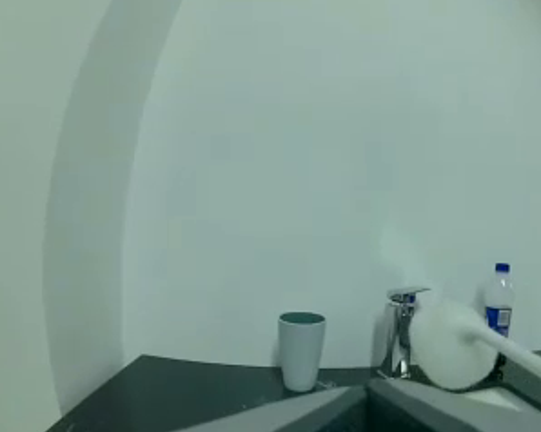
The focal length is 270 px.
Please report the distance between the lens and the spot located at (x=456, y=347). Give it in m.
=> 0.251 m
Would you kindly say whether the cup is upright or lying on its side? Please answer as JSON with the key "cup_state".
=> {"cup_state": "upright"}
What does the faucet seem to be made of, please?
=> Shiny, chrome-like metal
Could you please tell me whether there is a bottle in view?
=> Yes, there is a bottle at the right side of the photo.
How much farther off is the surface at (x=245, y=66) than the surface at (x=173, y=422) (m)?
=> 0.235 m
